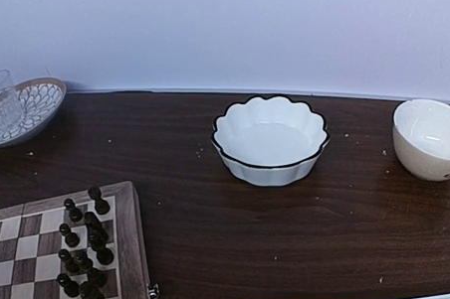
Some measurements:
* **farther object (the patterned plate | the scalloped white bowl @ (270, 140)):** patterned plate
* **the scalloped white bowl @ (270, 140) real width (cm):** 13.4
